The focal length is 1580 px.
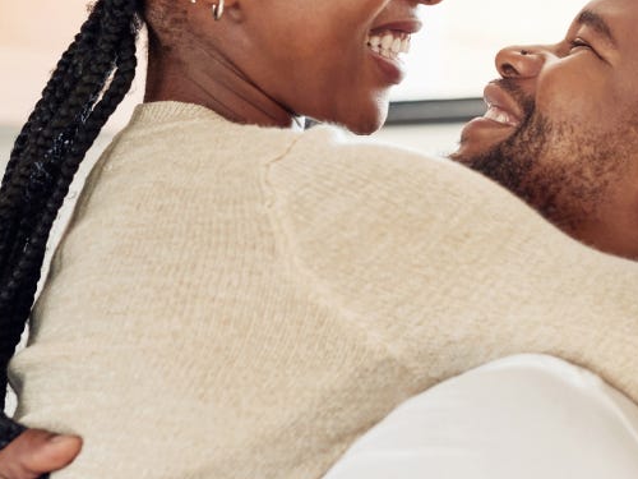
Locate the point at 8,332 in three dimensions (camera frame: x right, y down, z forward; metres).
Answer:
(-0.23, 0.07, 1.21)

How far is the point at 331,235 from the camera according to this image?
0.95 m

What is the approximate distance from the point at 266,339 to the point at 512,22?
6.74 feet

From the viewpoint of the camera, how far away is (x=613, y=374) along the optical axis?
3.08 ft

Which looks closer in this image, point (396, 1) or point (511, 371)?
point (511, 371)

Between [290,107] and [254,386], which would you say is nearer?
[254,386]

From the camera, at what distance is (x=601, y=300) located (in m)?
0.95

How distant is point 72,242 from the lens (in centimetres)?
110

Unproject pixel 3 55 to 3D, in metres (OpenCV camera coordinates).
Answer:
(-0.53, -0.31, 2.73)

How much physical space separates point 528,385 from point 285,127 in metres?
0.39

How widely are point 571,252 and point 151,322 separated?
259 mm

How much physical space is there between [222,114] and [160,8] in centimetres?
9

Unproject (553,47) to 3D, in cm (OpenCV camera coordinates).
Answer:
(20, -17, 137)

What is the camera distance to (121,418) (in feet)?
3.28

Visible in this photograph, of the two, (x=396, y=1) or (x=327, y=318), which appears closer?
(x=327, y=318)

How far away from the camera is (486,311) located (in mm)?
940

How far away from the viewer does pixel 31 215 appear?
1.21 metres

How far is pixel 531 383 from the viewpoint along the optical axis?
0.90 m

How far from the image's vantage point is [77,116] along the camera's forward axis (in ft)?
3.93

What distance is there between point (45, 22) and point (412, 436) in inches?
79.2

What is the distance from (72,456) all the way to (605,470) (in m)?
0.34
